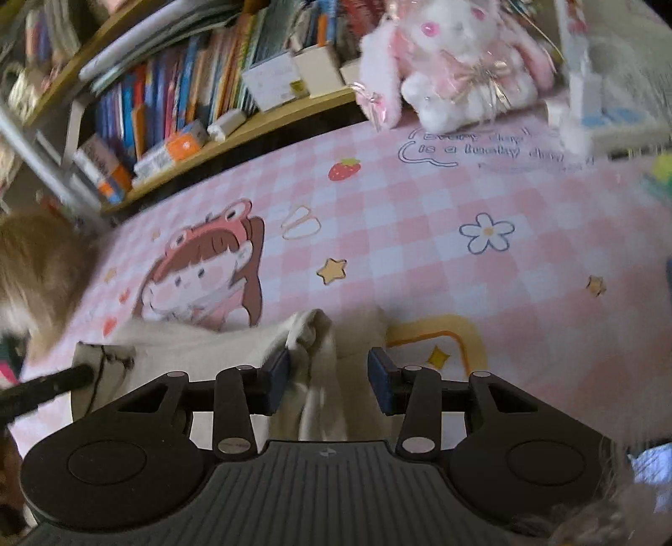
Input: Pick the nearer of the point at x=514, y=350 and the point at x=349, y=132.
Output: the point at x=514, y=350
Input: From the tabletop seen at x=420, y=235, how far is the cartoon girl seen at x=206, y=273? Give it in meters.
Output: 0.214 meters
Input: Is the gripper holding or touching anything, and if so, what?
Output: The gripper seems to be at a piece of cream-coloured fabric, which is bunched up between its jaws.
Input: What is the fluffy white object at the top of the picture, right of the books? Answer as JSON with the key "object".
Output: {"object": "plush bunny"}
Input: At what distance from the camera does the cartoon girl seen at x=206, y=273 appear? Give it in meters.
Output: 0.311 meters
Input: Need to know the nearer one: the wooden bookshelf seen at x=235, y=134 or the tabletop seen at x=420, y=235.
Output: the tabletop
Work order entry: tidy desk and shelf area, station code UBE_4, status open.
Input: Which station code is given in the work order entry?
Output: The station code given is UBE_4.
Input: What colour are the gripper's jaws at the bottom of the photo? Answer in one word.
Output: Black
